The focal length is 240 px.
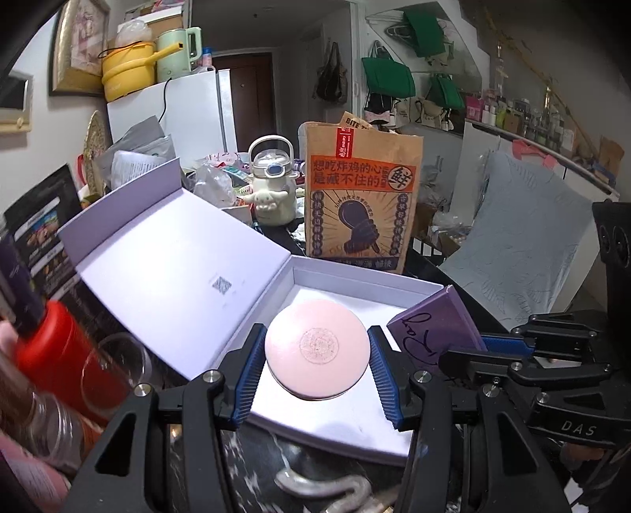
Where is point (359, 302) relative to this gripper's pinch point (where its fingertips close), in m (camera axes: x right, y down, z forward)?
(0.066, 0.016, 0.215)

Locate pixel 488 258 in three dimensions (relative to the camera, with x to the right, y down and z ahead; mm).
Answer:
(592, -30, 669)

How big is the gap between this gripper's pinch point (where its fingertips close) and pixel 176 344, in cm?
16.0

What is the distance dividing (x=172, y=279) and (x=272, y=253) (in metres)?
0.142

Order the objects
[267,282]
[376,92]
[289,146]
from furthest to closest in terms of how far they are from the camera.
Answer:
[376,92] > [289,146] > [267,282]

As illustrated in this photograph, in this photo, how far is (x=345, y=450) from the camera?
17.7 cm

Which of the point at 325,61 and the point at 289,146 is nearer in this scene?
the point at 289,146

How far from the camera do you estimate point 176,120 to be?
67.6 cm

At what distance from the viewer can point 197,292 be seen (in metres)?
0.249

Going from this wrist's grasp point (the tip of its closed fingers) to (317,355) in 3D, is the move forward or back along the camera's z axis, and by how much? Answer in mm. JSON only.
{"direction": "back", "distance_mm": 28}

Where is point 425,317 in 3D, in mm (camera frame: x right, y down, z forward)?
(64, 29, 128)

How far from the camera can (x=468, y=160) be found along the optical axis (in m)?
1.299

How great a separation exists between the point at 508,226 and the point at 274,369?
85.2 centimetres

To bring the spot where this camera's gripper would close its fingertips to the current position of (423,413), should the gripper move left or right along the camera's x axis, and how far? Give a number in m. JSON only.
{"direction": "right", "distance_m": 0.033}

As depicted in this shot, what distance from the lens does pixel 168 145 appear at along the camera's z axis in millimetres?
417

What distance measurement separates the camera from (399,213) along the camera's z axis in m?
0.311

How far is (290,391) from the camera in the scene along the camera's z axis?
93 mm

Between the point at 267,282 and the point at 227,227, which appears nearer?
the point at 267,282

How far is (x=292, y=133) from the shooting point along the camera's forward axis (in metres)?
2.943

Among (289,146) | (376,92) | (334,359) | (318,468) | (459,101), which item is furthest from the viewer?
(459,101)

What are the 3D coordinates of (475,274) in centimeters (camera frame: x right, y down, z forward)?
(55.5, 2.4, 70.7)

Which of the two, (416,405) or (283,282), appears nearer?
(416,405)

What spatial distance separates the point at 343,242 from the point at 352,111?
1.764 m

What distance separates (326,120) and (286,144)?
6.778 feet

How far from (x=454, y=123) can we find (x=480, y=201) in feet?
4.005

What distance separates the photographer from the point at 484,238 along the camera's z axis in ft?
2.226

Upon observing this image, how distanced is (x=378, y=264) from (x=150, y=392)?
337 millimetres
